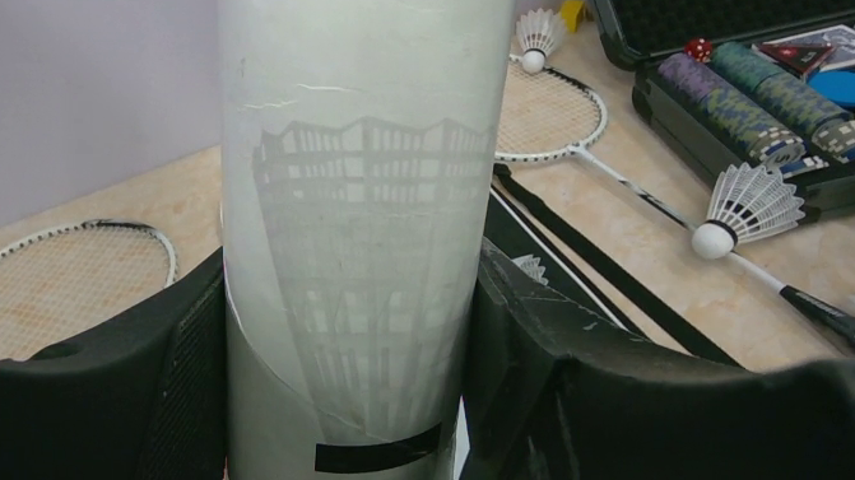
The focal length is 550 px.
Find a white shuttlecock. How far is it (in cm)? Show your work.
Pixel: (754, 213)
Endpoints: (726, 170), (754, 240)
Span in pixels = sqrt((754 - 726)^2 + (240 - 170)^2) = 75 px
True span: about 5.9 cm
Depth = focal length * true span / span in pixels = 550 * 5.9 / 75 = 43.3 cm
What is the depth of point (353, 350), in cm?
9.3
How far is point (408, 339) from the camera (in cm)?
9.5
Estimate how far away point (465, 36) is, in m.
0.08
